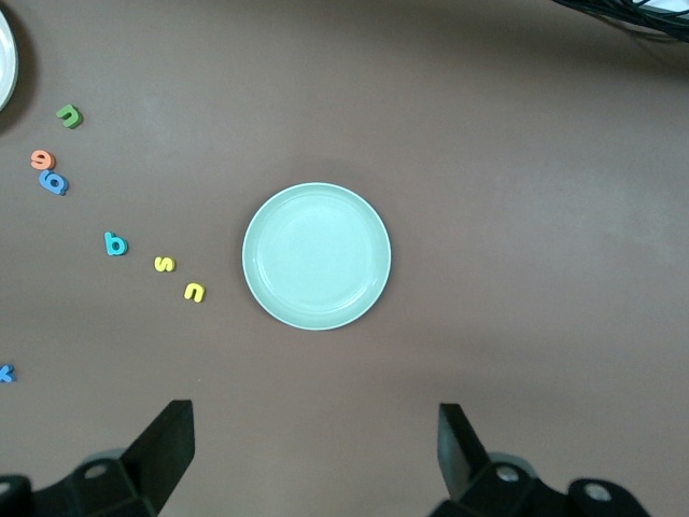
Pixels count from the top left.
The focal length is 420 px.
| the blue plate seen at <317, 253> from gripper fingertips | 42.1 cm |
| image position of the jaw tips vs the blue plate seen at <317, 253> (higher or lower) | lower |
